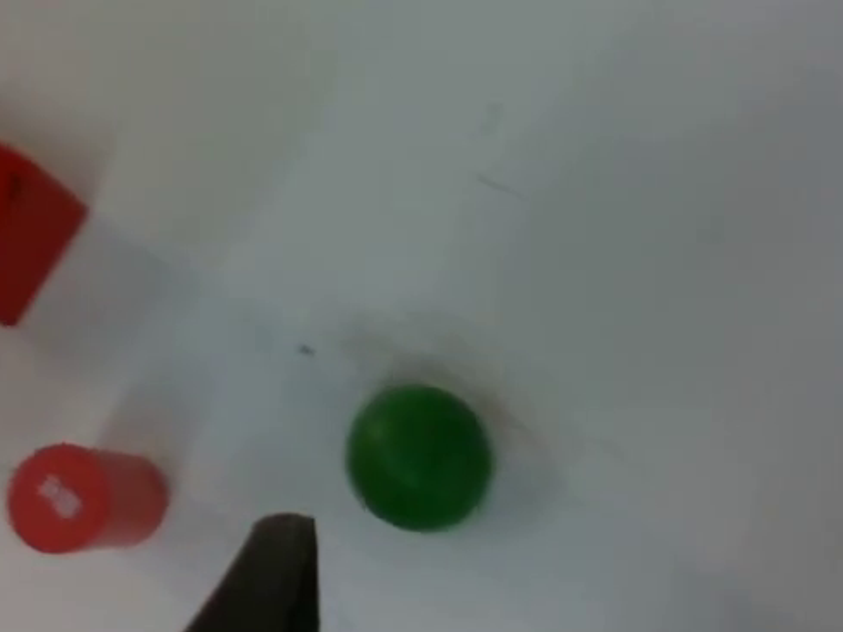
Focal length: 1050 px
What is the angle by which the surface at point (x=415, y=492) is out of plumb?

approx. 52 degrees

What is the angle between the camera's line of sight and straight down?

approx. 13 degrees

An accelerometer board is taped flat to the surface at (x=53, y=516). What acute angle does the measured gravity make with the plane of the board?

approx. 86 degrees

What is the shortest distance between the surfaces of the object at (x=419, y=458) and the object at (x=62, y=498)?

approx. 2.4 in

